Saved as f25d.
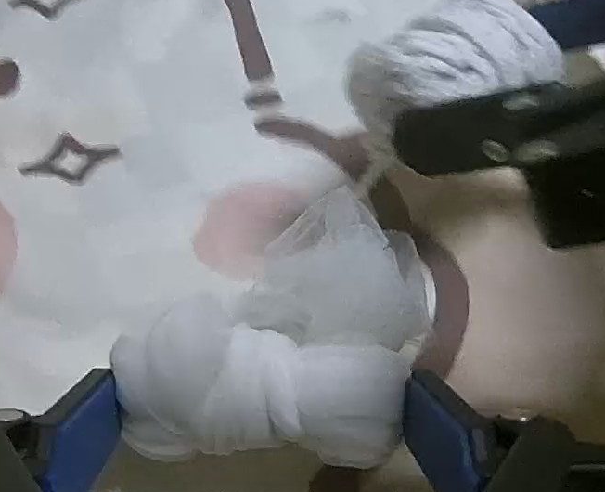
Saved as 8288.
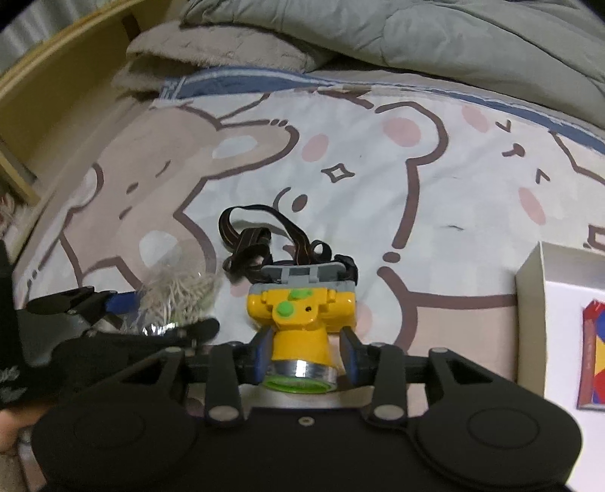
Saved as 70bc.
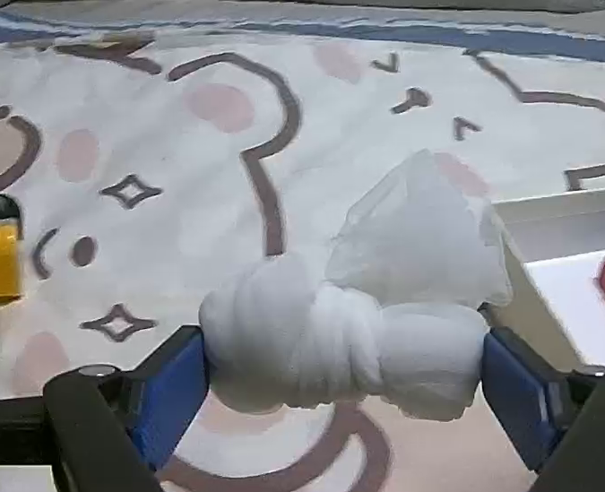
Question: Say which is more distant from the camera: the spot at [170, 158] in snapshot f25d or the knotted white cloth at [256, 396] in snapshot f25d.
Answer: The spot at [170, 158] in snapshot f25d

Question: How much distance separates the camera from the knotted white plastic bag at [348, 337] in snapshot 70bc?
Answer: Approximately 14.0 cm

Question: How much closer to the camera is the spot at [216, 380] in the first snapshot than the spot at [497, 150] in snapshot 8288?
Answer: 11.1 cm

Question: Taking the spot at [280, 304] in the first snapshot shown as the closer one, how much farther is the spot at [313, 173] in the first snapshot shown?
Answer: Approximately 9.8 cm

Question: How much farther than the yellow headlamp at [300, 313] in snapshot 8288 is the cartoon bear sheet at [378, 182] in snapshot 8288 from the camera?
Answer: Approximately 12.6 cm

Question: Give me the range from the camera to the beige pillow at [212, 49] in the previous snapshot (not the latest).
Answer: Approximately 39.2 cm

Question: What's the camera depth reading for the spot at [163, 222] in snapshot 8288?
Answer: Approximately 29.6 cm

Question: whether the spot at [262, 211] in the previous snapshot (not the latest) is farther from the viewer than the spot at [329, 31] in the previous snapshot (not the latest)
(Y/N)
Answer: N

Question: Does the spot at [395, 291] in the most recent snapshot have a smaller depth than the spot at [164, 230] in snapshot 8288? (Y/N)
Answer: Y

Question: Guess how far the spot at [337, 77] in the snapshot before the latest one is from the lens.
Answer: Approximately 45.0 cm

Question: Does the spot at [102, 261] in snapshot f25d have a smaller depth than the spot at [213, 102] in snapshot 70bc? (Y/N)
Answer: Y

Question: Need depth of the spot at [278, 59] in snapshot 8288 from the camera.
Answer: Approximately 42.1 cm

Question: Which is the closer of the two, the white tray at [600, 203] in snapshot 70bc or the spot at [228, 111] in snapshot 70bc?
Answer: The white tray at [600, 203] in snapshot 70bc

